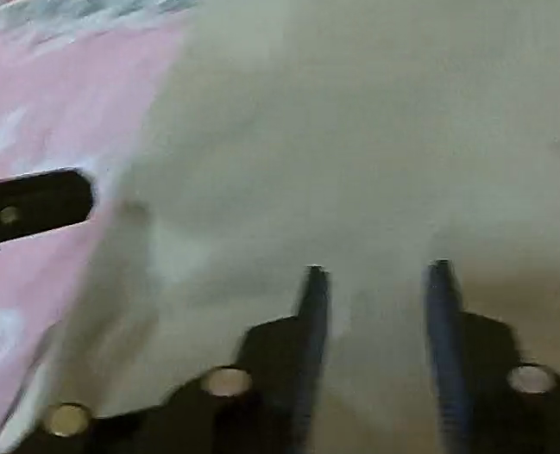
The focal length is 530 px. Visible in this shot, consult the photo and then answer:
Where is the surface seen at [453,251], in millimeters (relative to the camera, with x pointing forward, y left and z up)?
(206, -70, -11)

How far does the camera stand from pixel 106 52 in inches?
15.21

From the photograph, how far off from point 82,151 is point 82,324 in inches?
5.05

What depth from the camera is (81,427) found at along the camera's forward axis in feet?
0.244

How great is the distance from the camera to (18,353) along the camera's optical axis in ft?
0.920

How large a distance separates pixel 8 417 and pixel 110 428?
0.790ft

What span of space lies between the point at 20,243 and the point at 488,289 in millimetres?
284

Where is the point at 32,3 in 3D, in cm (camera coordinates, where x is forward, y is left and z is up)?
(48.4, 27.7, 22.4)

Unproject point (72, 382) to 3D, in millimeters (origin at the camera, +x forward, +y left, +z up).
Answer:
(253, 111, -83)

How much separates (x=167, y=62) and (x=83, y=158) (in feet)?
0.294

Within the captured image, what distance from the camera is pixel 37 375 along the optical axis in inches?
10.58

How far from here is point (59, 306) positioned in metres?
0.287

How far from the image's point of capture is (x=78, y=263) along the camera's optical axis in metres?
0.295

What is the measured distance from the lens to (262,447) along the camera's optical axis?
74mm

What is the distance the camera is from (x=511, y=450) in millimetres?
67

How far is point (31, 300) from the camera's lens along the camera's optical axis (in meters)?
0.296
